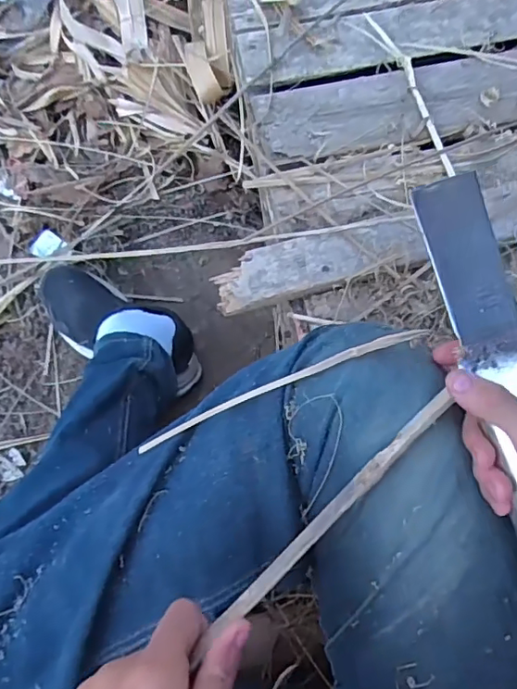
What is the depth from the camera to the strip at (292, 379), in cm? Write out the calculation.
Edge pixels: (137, 448), (420, 330)
Physical size across the line of sight ≈ 18.6 cm
Size in pixels = √((420 − 137)² + (448 − 330)²) = 307 px
Focal length ≈ 540 px
Distance from the camera = focal length × physical size ÷ size in pixels = 540 × 18.6 ÷ 307 = 32.7 cm
